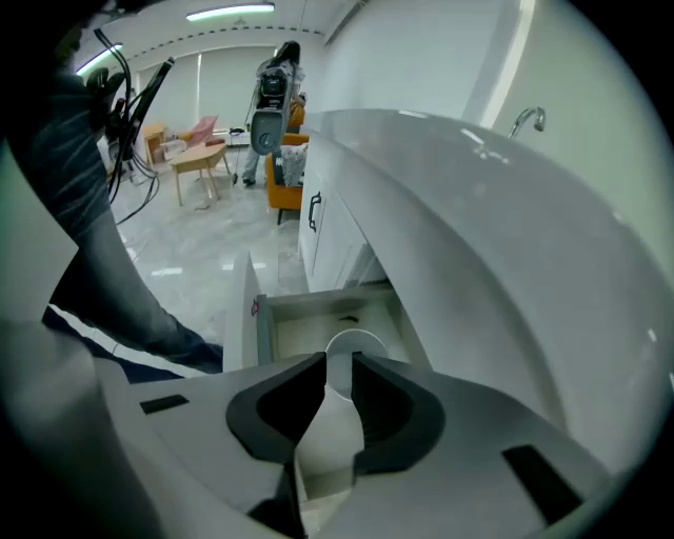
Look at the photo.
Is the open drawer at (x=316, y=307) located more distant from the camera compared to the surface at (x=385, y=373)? Yes
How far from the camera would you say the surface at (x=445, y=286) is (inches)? About 3.9 inches
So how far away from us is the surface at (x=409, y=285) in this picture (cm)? About 14.0 centimetres
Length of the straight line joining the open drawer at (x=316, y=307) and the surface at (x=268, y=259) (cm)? About 85.7 centimetres
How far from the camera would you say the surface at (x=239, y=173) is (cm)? About 169.2 centimetres
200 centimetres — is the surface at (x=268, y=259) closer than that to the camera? Yes
